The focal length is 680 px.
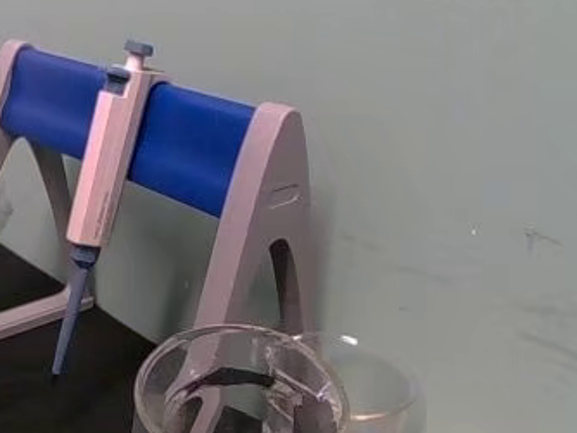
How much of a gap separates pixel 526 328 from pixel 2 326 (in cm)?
45.0

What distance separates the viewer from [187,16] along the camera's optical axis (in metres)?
0.541

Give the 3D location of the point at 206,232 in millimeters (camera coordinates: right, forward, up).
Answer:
(-71, 581, -13)

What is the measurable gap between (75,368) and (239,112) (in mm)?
312

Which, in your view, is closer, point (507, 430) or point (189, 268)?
point (507, 430)

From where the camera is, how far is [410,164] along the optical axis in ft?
1.462

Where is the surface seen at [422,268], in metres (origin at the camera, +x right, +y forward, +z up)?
(0.085, 0.455, -0.034)

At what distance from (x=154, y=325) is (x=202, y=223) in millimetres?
132

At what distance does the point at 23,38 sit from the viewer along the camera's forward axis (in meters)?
0.696

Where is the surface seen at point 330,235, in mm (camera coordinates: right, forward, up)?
(29, 496, -14)

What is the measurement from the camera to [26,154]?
739mm

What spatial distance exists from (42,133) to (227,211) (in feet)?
0.671

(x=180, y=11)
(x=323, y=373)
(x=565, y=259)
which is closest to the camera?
(x=323, y=373)

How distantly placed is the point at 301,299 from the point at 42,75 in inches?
10.50

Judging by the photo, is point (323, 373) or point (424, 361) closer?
point (323, 373)

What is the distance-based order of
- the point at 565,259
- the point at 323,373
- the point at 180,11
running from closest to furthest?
the point at 323,373 → the point at 565,259 → the point at 180,11

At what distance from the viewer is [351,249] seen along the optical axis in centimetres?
48.8

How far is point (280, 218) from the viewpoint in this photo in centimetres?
40.9

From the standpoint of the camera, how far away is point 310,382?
161 mm

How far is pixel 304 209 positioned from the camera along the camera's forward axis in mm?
428

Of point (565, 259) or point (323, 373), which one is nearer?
point (323, 373)

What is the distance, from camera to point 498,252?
421 millimetres

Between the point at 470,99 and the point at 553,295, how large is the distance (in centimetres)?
12.2
